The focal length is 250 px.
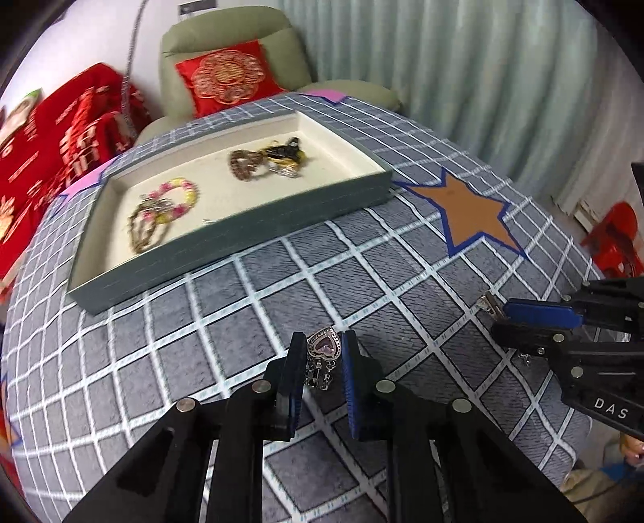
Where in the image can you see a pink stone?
(323, 347)

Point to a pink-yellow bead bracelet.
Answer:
(180, 197)

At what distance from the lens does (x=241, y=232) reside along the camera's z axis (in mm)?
166

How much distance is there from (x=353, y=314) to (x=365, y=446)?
78 millimetres

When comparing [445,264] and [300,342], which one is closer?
[300,342]

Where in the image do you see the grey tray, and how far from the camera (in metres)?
(241, 241), 0.173 metres

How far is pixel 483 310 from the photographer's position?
0.489ft

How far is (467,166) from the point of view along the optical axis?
0.276 metres

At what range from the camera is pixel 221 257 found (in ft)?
0.574

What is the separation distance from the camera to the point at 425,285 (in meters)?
0.163

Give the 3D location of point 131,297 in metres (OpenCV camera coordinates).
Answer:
(-0.154, 0.018, 0.153)

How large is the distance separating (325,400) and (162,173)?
1.046 ft

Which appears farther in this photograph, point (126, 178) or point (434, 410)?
point (126, 178)

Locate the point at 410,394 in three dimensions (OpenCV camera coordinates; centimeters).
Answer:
(2.7, 3.8, 6.9)

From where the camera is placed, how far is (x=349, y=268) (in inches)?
6.71

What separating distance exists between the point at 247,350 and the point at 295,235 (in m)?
0.095

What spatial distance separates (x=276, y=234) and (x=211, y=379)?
11.4 centimetres

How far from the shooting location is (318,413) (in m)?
0.116

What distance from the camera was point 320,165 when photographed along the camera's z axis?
0.810 ft

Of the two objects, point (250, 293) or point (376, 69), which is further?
point (376, 69)
